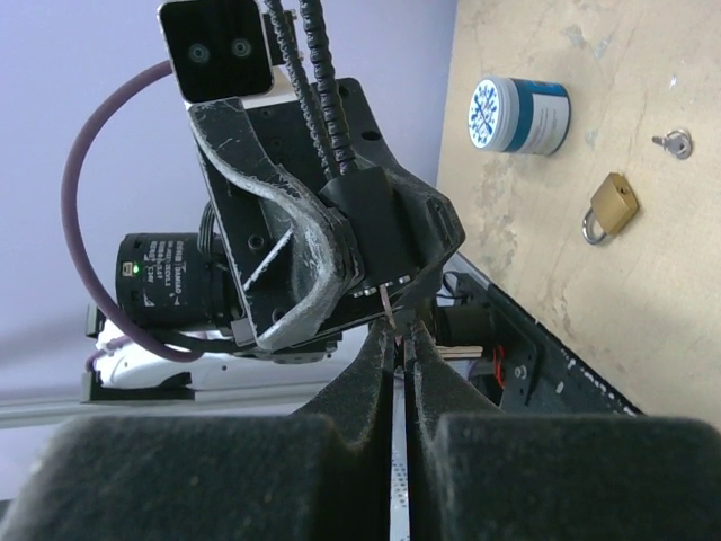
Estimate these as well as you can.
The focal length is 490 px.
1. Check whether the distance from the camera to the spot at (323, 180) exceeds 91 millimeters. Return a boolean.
True
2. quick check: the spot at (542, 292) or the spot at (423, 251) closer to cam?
The spot at (423, 251)
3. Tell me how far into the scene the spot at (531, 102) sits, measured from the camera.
403 millimeters
